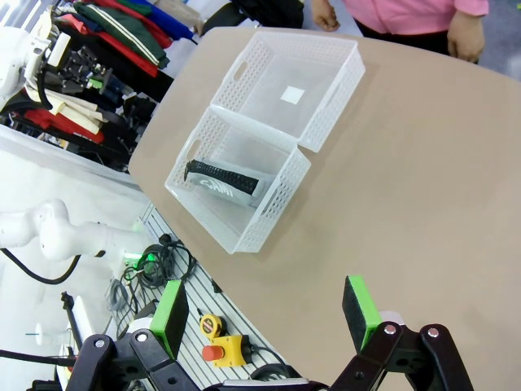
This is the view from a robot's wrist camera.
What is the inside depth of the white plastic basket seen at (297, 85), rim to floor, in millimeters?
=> ~73 millimeters
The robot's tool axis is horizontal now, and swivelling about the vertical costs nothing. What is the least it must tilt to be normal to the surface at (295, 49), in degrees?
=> ~11°
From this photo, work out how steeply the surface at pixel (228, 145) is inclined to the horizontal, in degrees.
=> ~1°
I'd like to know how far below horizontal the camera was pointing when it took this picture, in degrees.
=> ~49°
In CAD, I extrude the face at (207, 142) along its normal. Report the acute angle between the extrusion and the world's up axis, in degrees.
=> ~82°
